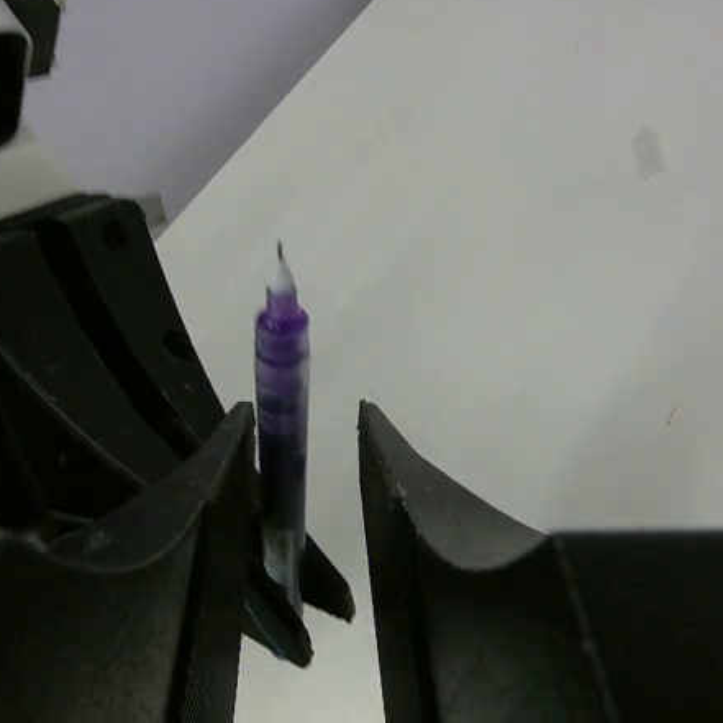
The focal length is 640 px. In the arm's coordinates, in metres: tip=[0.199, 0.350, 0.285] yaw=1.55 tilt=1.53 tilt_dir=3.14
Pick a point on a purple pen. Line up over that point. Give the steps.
Purple pen: pixel (281, 325)
Spot straight below the gripper: (516, 649)
Offset right in the image ≈ 0.016 m (as if seen from straight overhead; perspective puts the point's pixel left of the landing spot)
Offset up in the image ≈ -0.010 m (as if seen from straight overhead; perspective puts the point's pixel above the landing spot)
Image right, in the arm's axes = (cos(yaw), sin(yaw)) = (cos(1.55), sin(1.55)) = (0.021, 1.000)
Image up, in the arm's axes = (-sin(yaw), cos(yaw)) = (-1.000, 0.021)
Move = offset right × image right + offset up × image up = 0.016 × (0.021, 1.000) + (-0.010) × (-1.000, 0.021) = (0.010, 0.016) m
New position = tip + move = (0.199, 0.350) + (0.010, 0.016) = (0.209, 0.366) m
Distance to move = √(0.010² + 0.016²) = 0.019 m
Lined up to begin with (within 0.02 m)? 0.019 < 0.02, so yes
